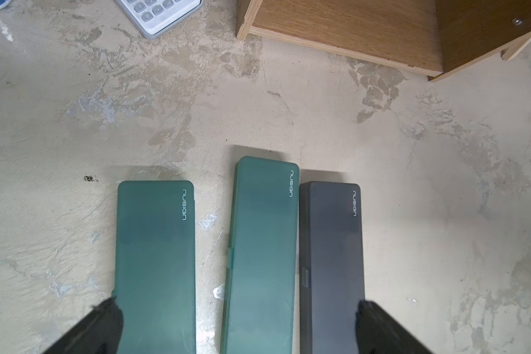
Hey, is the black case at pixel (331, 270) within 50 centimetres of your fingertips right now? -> yes
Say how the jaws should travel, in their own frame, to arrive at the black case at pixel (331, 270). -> 9.6 centimetres right / 11.7 centimetres down / 12.9 centimetres forward
